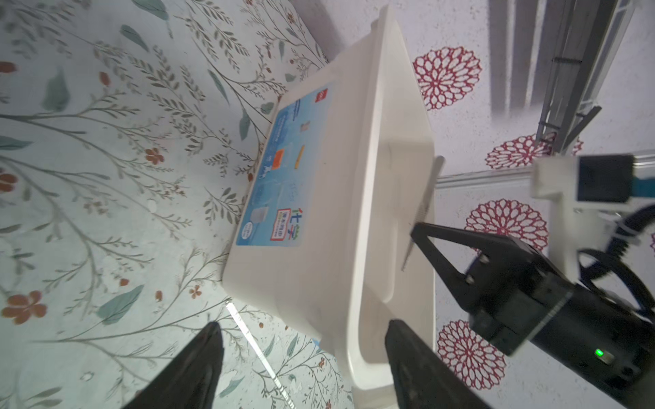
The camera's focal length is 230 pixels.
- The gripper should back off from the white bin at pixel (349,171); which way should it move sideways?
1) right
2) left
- 2)
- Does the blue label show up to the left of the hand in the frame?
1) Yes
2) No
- 1)
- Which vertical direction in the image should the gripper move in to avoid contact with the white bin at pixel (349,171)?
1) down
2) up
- 1)
